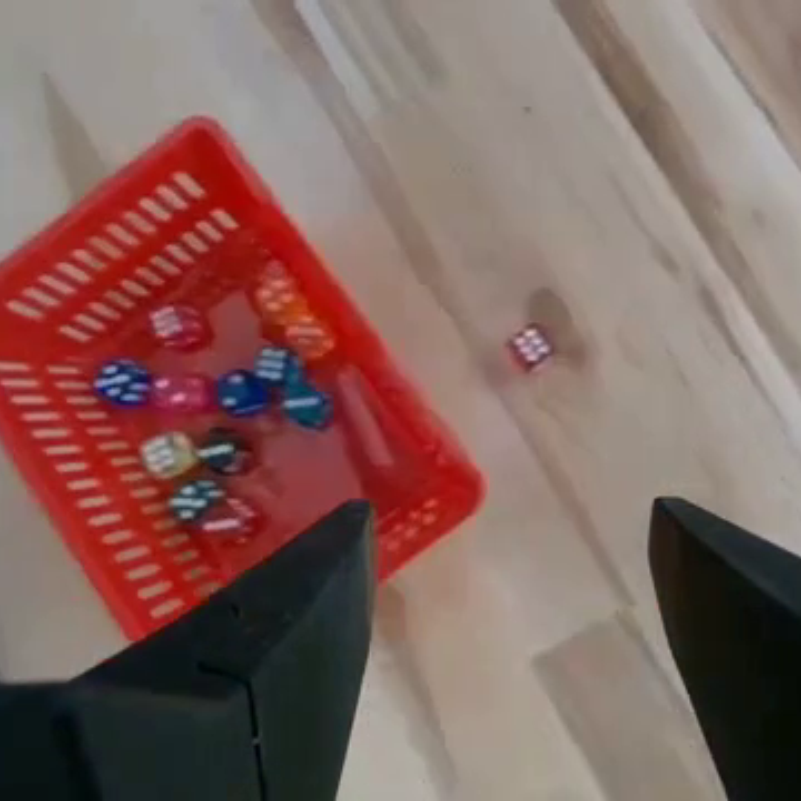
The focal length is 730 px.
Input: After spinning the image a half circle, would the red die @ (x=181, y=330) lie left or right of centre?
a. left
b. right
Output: b
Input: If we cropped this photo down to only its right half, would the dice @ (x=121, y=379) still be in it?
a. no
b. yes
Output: a
